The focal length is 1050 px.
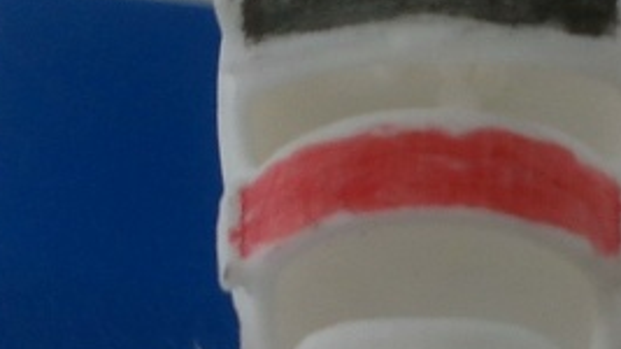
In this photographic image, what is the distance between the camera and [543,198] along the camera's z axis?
10.5 cm

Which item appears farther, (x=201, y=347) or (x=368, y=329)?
(x=201, y=347)

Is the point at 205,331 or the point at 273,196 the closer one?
the point at 273,196

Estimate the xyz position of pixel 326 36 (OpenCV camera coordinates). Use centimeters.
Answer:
(0.2, -1.5, 11.1)

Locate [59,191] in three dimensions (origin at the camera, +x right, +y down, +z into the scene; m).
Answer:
(-0.048, 0.003, 0.204)

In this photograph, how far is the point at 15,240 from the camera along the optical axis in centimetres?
20.4

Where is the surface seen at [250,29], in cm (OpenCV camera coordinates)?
(-0.7, -1.6, 11.5)

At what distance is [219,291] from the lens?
200 millimetres

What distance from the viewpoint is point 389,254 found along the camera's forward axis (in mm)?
103

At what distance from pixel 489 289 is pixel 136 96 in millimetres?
116

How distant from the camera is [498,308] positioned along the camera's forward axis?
10.3 cm

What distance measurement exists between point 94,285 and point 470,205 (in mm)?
116

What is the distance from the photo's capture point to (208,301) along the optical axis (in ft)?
0.656

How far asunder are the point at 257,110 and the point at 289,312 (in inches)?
0.89

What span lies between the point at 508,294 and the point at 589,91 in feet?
0.084

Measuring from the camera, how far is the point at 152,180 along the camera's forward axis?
0.663ft

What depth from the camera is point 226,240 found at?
11.5 cm

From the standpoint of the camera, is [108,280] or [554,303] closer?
[554,303]

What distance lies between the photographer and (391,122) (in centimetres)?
10.5
